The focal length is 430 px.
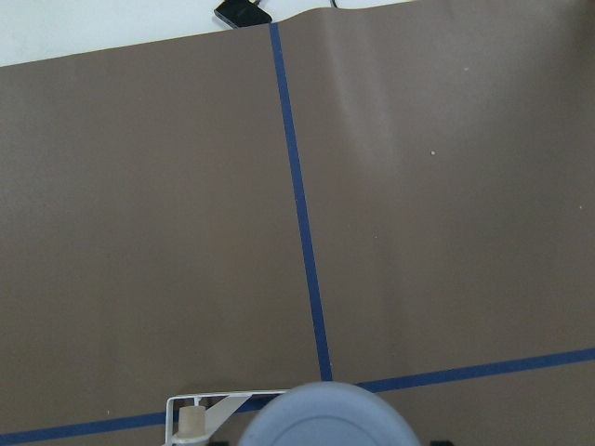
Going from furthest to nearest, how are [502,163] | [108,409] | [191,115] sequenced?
[191,115] > [502,163] > [108,409]

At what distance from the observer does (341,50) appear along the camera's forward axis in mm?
473

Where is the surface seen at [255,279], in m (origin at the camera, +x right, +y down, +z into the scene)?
(-0.041, 0.053, 0.418)

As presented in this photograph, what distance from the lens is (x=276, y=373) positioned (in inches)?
15.59

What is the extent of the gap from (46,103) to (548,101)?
540 mm

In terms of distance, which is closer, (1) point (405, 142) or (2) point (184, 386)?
(2) point (184, 386)

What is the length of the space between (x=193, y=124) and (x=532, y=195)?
1.155 feet

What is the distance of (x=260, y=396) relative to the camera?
390 mm

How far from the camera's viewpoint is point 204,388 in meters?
0.40

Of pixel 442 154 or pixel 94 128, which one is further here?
pixel 94 128

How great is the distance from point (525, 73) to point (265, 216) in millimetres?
313

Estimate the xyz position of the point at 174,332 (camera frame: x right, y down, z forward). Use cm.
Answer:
(-11.7, 10.2, 41.1)

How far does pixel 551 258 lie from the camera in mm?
407

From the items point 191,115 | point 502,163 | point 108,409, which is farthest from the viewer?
point 191,115

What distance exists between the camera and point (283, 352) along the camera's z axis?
1.313 ft

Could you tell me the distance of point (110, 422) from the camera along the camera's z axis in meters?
0.39

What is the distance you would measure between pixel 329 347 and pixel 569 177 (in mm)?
289

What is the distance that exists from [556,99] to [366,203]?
8.94 inches

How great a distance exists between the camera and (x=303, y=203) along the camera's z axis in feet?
1.42

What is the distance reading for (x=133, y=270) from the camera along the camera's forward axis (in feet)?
1.40

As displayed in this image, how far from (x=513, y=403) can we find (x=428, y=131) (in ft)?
0.88

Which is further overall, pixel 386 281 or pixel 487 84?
pixel 487 84

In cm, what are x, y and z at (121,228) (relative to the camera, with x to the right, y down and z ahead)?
(-17.9, 0.3, 43.9)
